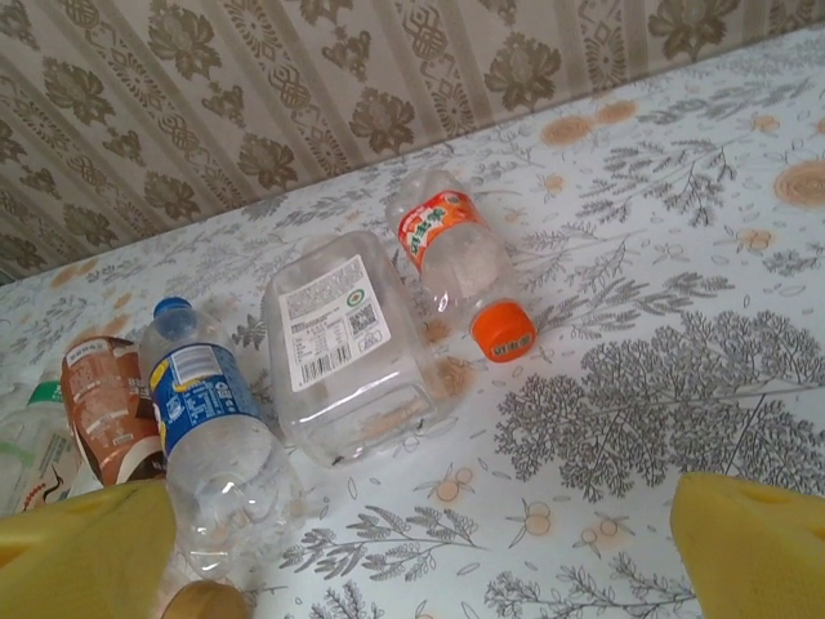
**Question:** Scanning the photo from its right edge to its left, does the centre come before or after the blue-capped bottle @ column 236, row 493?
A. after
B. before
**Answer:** B

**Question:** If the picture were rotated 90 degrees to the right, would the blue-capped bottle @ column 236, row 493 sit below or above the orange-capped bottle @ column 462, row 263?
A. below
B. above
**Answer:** B

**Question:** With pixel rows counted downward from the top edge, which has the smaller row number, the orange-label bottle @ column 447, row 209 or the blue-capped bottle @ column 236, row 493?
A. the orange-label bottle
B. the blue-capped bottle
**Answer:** A

